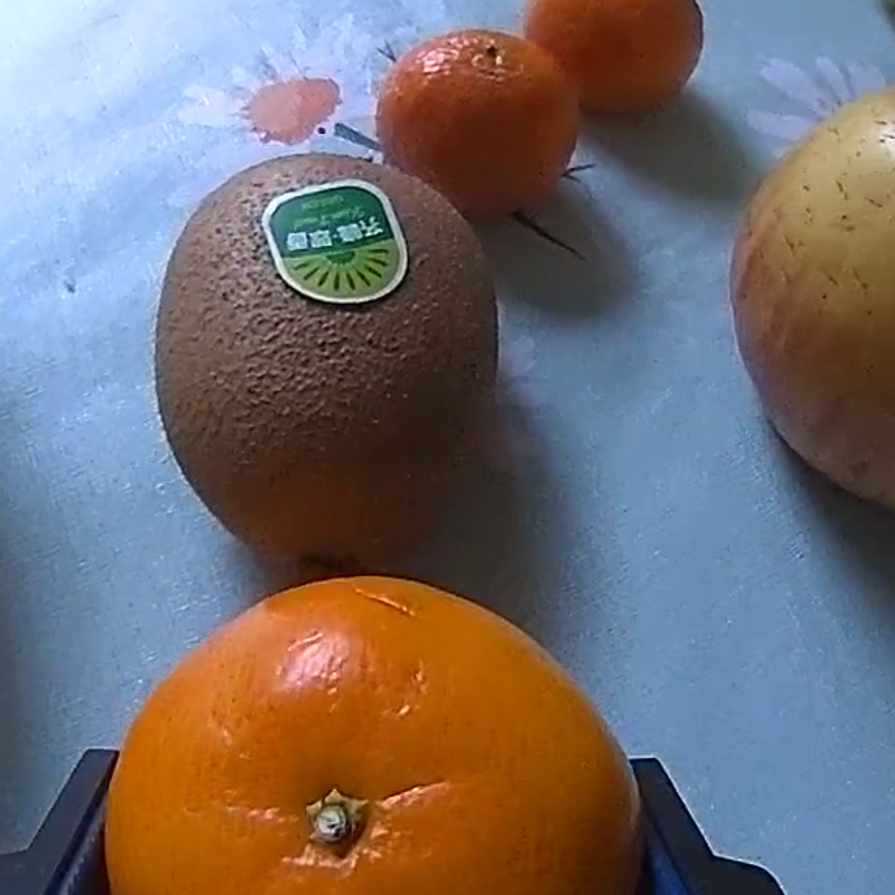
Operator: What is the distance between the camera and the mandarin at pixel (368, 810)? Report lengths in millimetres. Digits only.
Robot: 83
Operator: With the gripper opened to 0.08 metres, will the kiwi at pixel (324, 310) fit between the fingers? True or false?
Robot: True
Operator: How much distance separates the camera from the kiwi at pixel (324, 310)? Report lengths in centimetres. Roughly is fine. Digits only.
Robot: 12
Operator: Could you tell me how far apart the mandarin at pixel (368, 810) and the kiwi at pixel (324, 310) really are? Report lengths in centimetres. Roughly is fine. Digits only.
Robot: 7
